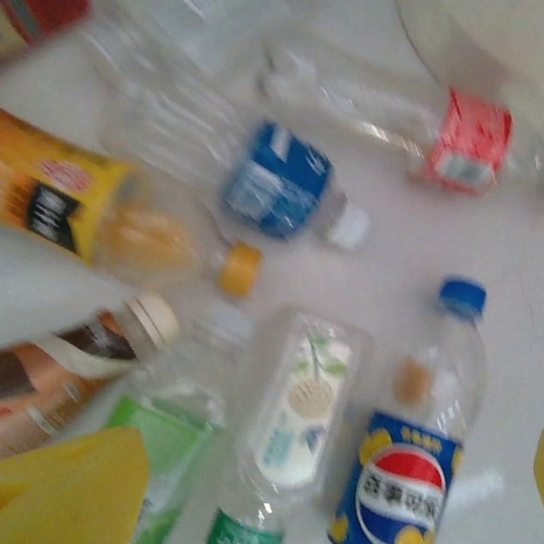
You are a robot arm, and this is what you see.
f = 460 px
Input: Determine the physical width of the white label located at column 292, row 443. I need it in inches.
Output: Approx. 1.2 inches.
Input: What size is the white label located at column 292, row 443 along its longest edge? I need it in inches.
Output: Approx. 3.1 inches.
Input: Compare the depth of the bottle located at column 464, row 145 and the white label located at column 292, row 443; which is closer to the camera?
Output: The white label.
